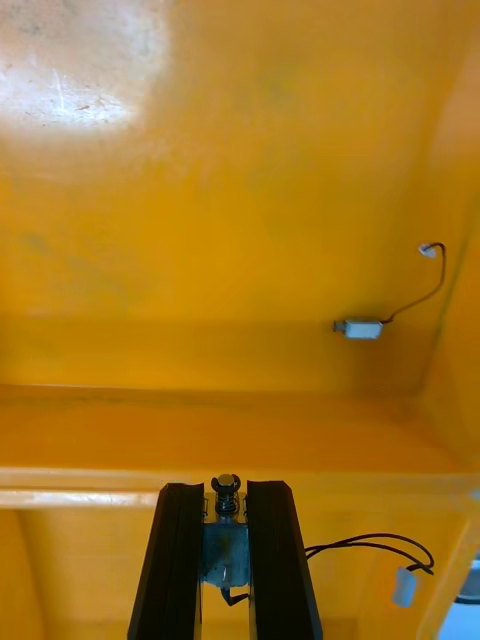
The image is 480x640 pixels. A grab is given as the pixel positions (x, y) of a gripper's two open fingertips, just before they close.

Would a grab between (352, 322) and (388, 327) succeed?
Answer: No

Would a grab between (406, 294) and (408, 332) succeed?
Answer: No

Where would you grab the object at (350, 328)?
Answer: [[353, 346], [359, 301]]

